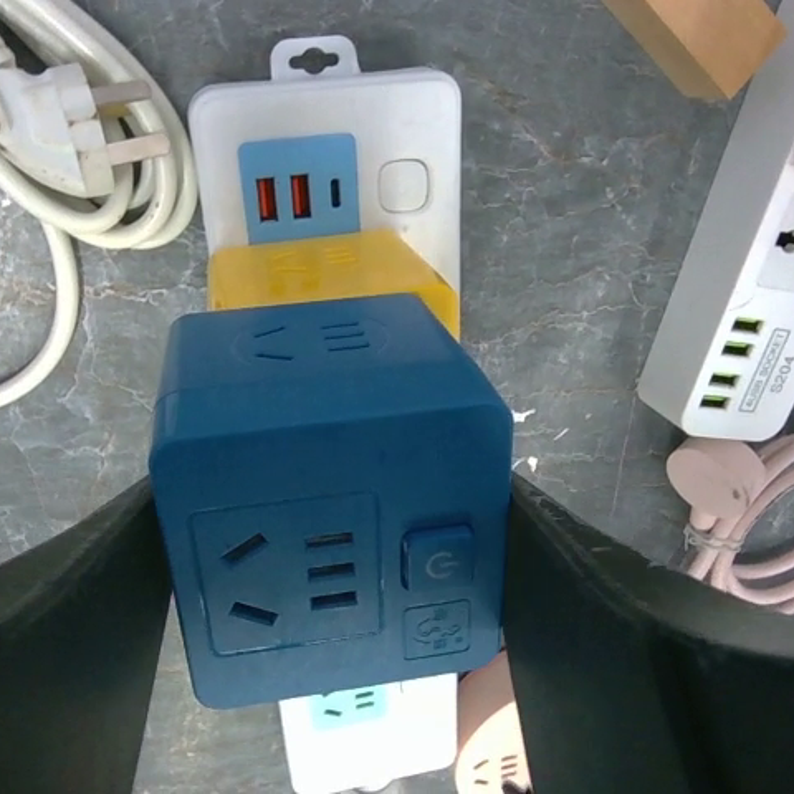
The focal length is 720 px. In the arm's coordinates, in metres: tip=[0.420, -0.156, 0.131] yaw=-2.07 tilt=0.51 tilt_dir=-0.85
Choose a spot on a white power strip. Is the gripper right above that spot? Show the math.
White power strip: at (784, 235)
Going straight down, the gripper lands at: (330, 488)
Gap right in the image ≈ 0.176 m
Gap up in the image ≈ 0.029 m
Image right, in the arm's axes = (cos(yaw), sin(yaw)) = (cos(-2.07), sin(-2.07)) = (-0.479, -0.878)
Image up, in the arm's axes = (-sin(yaw), cos(yaw)) = (0.878, -0.479)
Move = gap right × image right + gap up × image up = 0.176 × (-0.479, -0.878) + 0.029 × (0.878, -0.479) = (-0.059, -0.168) m
New position = tip + move = (0.420, -0.156) + (-0.059, -0.168) = (0.361, -0.324) m
Distance to move = √((-0.059)² + (-0.168)²) = 0.178 m
Lined up (within 0.02 m)? 0.178 ≥ 0.02, so no
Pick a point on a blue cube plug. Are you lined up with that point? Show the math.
Blue cube plug: at (336, 422)
Going straight down, the gripper lands at: (330, 488)
Gap right in the image ≈ -0.004 m
Gap up in the image ≈ 0.028 m
Image right, in the arm's axes = (cos(yaw), sin(yaw)) = (cos(-2.07), sin(-2.07)) = (-0.479, -0.878)
Image up, in the arm's axes = (-sin(yaw), cos(yaw)) = (0.878, -0.479)
Move = gap right × image right + gap up × image up = -0.004 × (-0.479, -0.878) + 0.028 × (0.878, -0.479) = (0.027, -0.010) m
New position = tip + move = (0.420, -0.156) + (0.027, -0.010) = (0.447, -0.166) m
Distance to move = √(0.027² + (-0.010)²) = 0.029 m
Lined up (within 0.02 m)? 0.029 ≥ 0.02, so no
